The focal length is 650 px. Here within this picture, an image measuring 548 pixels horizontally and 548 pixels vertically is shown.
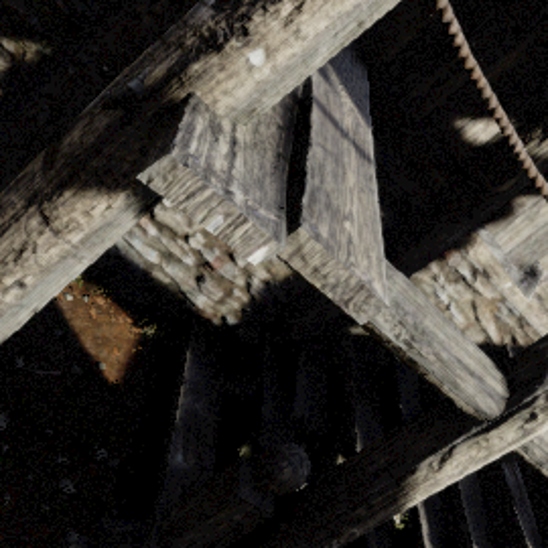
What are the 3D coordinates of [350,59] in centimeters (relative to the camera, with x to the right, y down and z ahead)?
(49, -131, 405)

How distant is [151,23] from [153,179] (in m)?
2.63

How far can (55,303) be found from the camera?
201 inches

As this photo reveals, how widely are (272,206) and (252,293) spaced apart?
331cm

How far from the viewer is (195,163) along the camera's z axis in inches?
81.8

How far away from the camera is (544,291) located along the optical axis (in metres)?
5.50

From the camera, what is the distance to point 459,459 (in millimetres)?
3392

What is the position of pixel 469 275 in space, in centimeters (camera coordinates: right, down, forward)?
(172, 1, 546)

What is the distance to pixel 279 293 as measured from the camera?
5562mm

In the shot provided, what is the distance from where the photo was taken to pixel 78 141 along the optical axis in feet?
8.19

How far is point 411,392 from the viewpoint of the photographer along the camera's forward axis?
17.8 feet

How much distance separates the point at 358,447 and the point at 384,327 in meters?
2.03

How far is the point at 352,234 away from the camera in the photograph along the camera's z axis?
250 cm

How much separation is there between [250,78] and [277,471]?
86.5 inches

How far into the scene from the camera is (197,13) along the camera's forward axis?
2.30 metres

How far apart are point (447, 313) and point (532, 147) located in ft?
5.56

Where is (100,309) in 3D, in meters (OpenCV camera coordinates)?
(-1.33, 0.30, 5.40)

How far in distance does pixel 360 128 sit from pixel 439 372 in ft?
4.36
